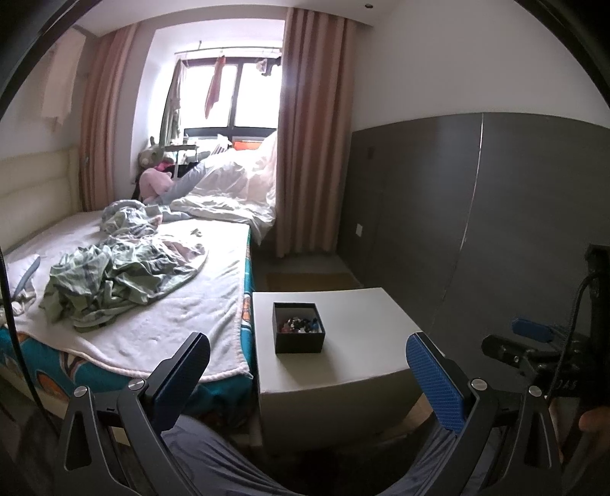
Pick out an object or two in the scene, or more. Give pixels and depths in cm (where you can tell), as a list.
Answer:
- bed [158,306]: 54.8 cm
- small black open box [298,328]
- white bedside table [355,343]: 53.6 cm
- grey wall panel [477,210]: 72.4 cm

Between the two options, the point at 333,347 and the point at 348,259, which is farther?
the point at 348,259

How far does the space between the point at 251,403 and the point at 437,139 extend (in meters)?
1.273

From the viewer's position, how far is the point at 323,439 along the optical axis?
1.722 feet

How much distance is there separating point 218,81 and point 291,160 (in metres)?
1.316

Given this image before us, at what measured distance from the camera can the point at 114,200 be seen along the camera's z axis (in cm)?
163.4

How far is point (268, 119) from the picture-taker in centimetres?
254.9

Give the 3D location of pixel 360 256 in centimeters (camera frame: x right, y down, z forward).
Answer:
(42.4, -6.4, 181.8)

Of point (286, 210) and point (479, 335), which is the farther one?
point (286, 210)

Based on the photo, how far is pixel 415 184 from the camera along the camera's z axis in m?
1.117

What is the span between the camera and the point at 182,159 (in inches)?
76.15

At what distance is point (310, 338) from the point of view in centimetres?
47.7

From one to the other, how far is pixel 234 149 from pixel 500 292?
2802mm

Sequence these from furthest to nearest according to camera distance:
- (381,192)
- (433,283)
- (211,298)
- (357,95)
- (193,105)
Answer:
(193,105)
(357,95)
(381,192)
(433,283)
(211,298)

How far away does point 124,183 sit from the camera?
162.5 cm

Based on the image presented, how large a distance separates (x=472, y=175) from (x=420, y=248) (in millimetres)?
477

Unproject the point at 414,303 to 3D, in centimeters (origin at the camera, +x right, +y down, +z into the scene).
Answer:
(57.1, 20.5, 113.9)

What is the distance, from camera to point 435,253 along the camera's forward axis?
991mm
